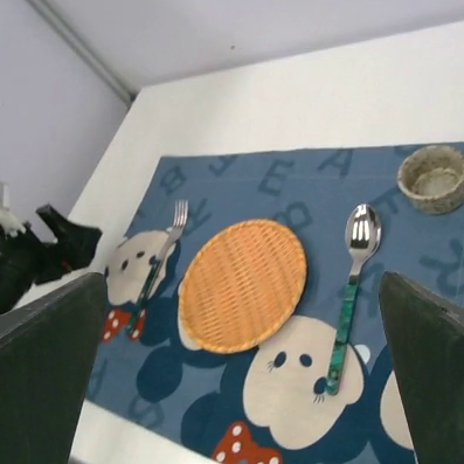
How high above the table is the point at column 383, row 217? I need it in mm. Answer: ~0 mm.
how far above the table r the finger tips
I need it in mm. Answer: ~333 mm.
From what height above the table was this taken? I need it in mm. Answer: ~445 mm.
